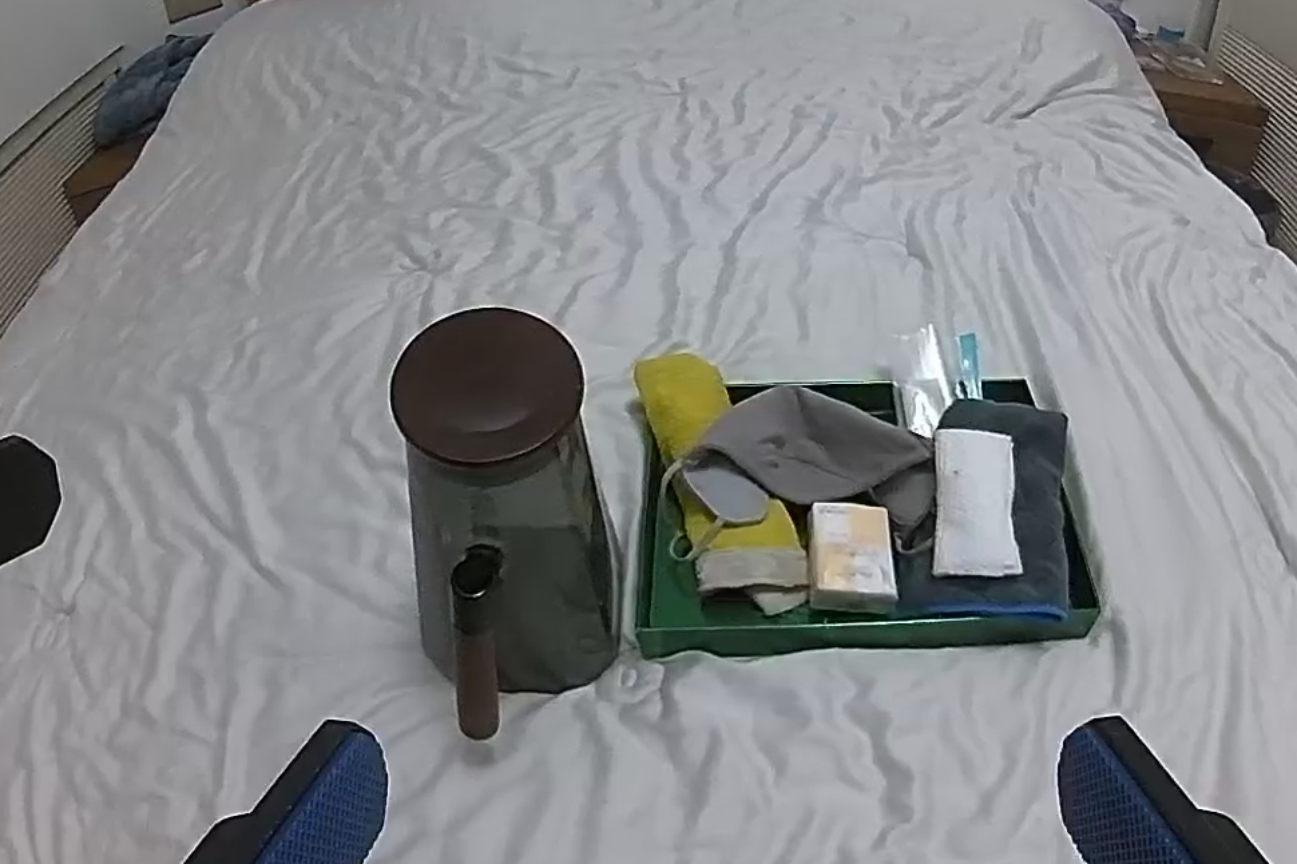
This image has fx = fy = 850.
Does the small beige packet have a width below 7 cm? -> yep
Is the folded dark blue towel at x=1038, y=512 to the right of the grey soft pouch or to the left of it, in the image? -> right
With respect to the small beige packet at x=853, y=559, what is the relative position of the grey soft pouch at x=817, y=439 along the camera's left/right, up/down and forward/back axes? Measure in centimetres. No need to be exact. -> left by 1 cm, then up by 8 cm, then forward by 8 cm
